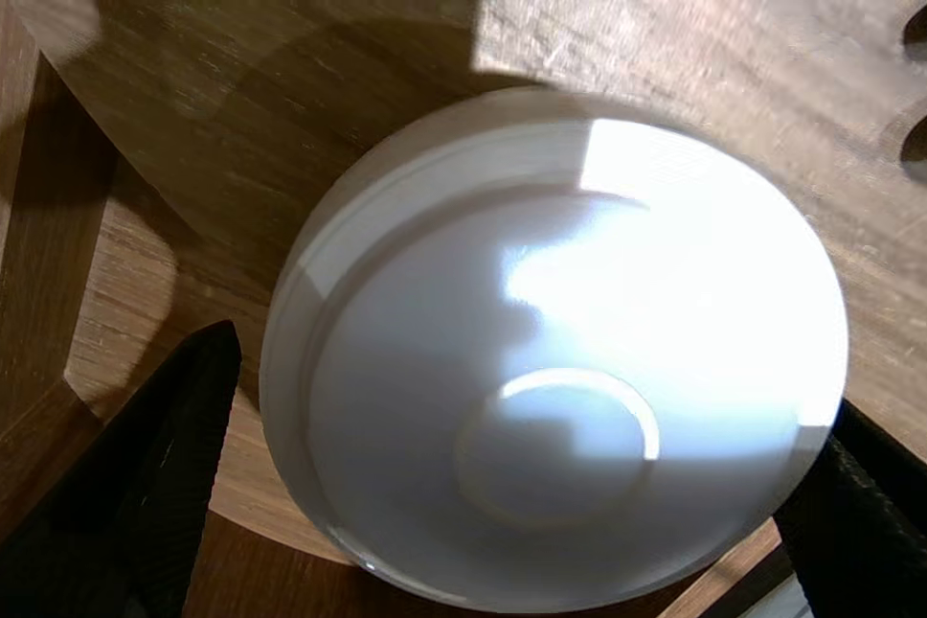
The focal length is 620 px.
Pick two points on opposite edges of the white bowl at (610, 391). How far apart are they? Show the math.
Real size ≈ 6.9 cm
Edges: (295, 245), (798, 479)
Apparent size = √((798 - 295)² + (479 - 245)²) = 555 px
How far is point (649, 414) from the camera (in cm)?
7.0
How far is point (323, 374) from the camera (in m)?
0.071
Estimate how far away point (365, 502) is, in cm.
7.8
